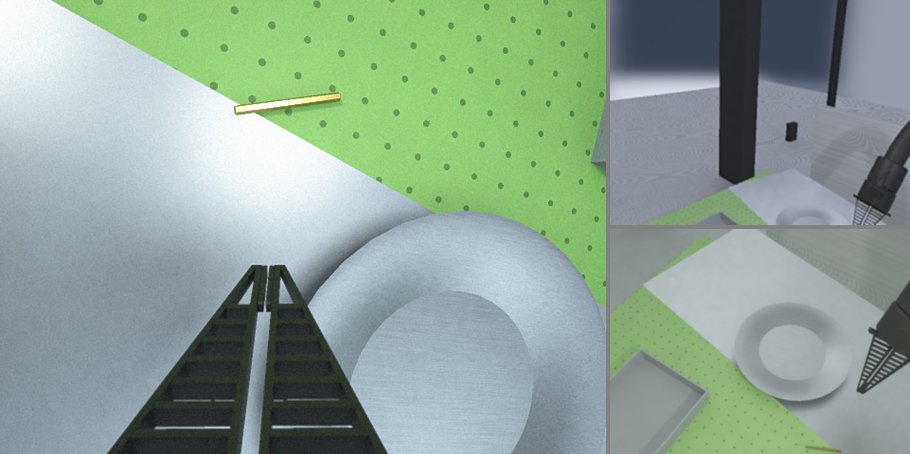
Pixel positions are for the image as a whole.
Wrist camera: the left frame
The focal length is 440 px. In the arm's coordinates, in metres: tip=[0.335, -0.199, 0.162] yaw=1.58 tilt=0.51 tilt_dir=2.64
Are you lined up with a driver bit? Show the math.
Driver bit: pixel (286, 103)
Where the gripper would land: (238, 250)
Error right in the picture ≈ 0.025 m
Error up in the picture ≈ 0.078 m
Picture right, in the arm's axes = (cos(yaw), sin(yaw)) = (cos(1.58), sin(1.58)) = (-0.009, 1.000)
Picture up, in the arm's axes = (-sin(yaw), cos(yaw)) = (-1.000, -0.009)
Move = error right × picture right + error up × picture up = 0.025 × (-0.009, 1.000) + 0.078 × (-1.000, -0.009) = (-0.078, 0.024) m
Target = tip + move = (0.335, -0.199) + (-0.078, 0.024) = (0.257, -0.175) m
Length of the move = √((-0.078)² + 0.024²) = 0.082 m
Lined up (within 0.02 m)? 0.082 ≥ 0.02, so no
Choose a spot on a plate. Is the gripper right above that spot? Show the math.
Plate: pixel (469, 339)
Where the gripper would land: (238, 250)
Error right in the picture ≈ 0.139 m
Error up in the picture ≈ -0.056 m
Picture right, in the arm's axes = (cos(yaw), sin(yaw)) = (cos(1.58), sin(1.58)) = (-0.009, 1.000)
Picture up, in the arm's axes = (-sin(yaw), cos(yaw)) = (-1.000, -0.009)
Move = error right × picture right + error up × picture up = 0.139 × (-0.009, 1.000) + (-0.056) × (-1.000, -0.009) = (0.055, 0.140) m
Target = tip + move = (0.335, -0.199) + (0.055, 0.140) = (0.390, -0.059) m
Length of the move = √(0.055² + 0.140²) = 0.150 m
Lined up (within 0.02 m)? 0.150 ≥ 0.02, so no
